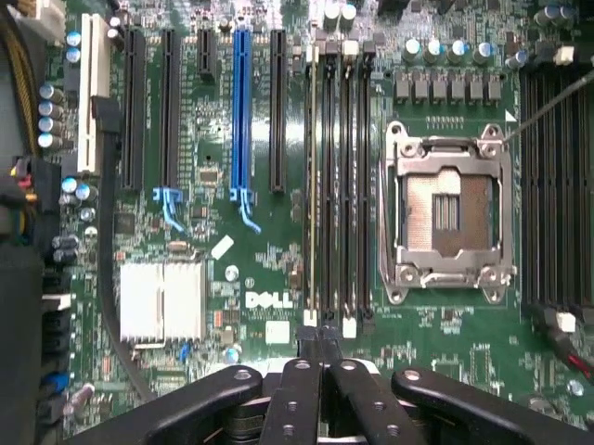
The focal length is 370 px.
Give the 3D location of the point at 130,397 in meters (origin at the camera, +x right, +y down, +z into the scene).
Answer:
(-0.094, 0.096, 0.205)

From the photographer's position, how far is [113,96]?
20.9 centimetres

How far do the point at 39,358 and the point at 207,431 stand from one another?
0.138 metres

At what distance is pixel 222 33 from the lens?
8.31 inches

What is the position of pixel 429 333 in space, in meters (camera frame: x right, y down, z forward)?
(0.076, 0.060, 0.207)

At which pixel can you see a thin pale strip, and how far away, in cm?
(313, 185), 20.5 cm

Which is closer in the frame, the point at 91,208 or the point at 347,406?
the point at 347,406

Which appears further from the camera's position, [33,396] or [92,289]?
[92,289]

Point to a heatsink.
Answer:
[160, 300]

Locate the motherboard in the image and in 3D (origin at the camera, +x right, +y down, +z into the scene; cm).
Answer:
(224, 269), at (-4.1, 2.4, 20.7)

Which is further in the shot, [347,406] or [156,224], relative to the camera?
[156,224]

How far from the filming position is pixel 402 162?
204 millimetres

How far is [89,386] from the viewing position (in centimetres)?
20.5

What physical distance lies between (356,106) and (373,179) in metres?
0.043

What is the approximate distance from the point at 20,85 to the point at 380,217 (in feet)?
0.685

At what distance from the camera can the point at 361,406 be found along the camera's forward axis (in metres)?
0.084

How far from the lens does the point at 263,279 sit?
0.679 ft

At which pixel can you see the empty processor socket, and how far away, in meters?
[450, 213], 0.206 meters

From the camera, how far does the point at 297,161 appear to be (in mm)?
209

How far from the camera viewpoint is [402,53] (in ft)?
0.690

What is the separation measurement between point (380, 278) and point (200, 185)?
0.115 meters
